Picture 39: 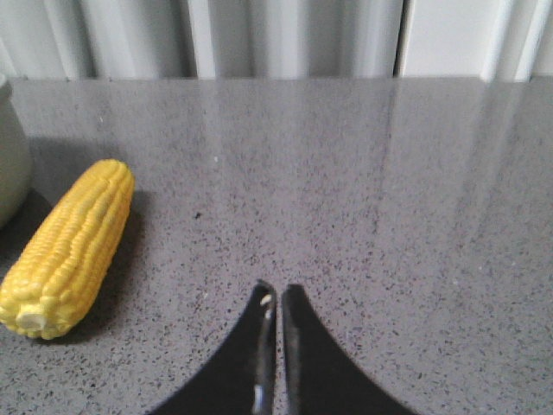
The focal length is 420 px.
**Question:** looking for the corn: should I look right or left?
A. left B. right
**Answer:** A

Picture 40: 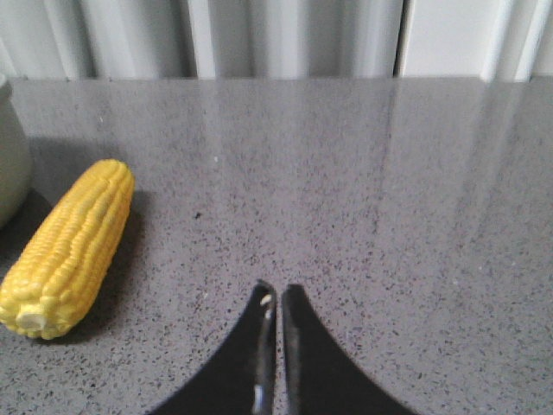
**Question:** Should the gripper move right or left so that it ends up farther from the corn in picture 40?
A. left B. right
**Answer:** B

